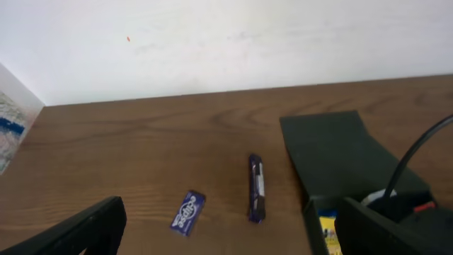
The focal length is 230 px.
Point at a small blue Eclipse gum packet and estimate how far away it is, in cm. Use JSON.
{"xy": [188, 212], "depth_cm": 44.2}
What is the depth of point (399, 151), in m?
0.509
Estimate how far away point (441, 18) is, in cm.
55.4
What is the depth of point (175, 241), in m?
0.433
